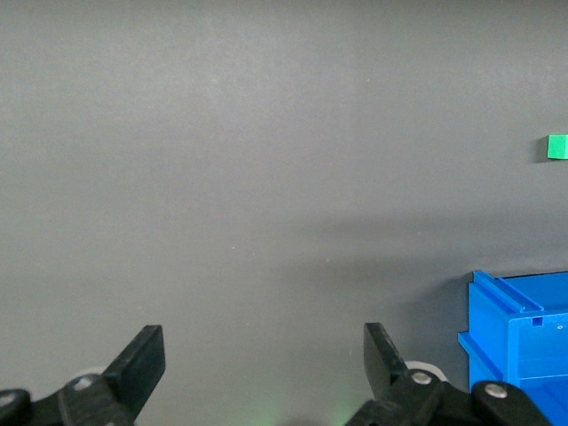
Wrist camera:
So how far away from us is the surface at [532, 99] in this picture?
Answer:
The distance from the camera to the surface at [532, 99] is 51.3 centimeters.
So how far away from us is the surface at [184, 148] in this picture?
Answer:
The distance from the camera to the surface at [184, 148] is 54.0 centimeters.
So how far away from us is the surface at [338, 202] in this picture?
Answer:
The distance from the camera to the surface at [338, 202] is 55.4 centimeters.
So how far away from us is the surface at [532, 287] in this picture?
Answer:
The distance from the camera to the surface at [532, 287] is 53.5 centimeters.
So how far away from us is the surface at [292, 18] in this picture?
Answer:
The distance from the camera to the surface at [292, 18] is 49.4 centimeters.
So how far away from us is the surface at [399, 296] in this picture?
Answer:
The distance from the camera to the surface at [399, 296] is 58.8 centimeters.
